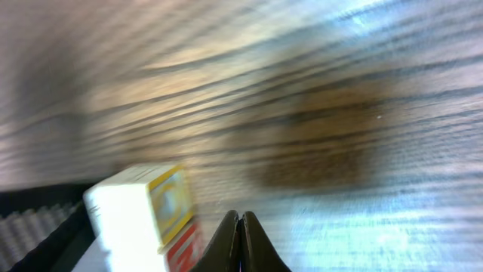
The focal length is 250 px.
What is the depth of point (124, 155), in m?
0.134
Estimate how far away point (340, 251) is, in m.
0.105
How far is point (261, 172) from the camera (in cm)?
10.9
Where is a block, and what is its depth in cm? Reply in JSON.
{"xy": [138, 202], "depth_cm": 9.9}
